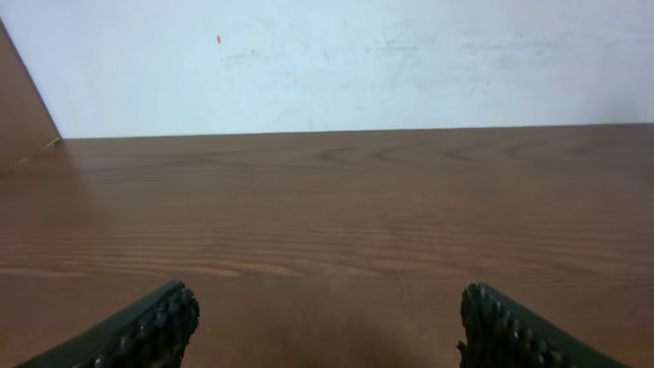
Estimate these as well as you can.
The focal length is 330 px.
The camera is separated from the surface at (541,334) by 0.063 m.
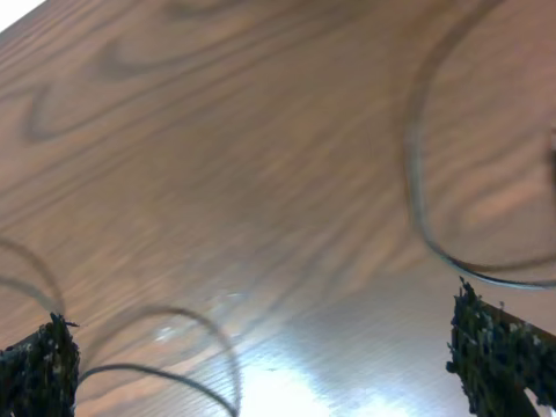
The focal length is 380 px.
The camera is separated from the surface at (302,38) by 0.305 m.
